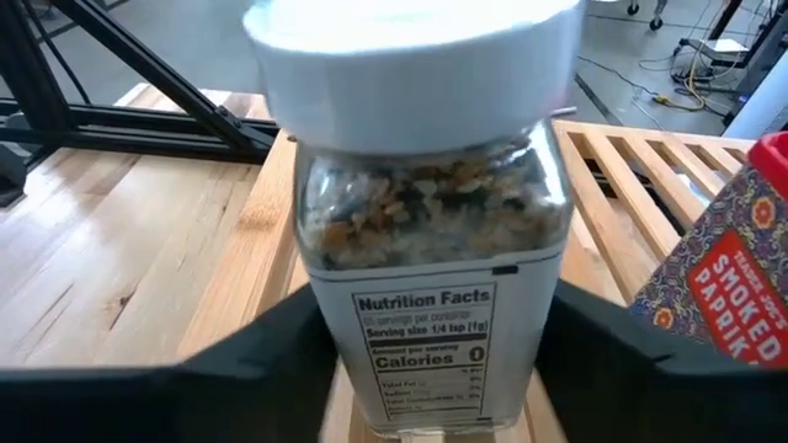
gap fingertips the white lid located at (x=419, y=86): 0.072 m
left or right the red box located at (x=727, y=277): right
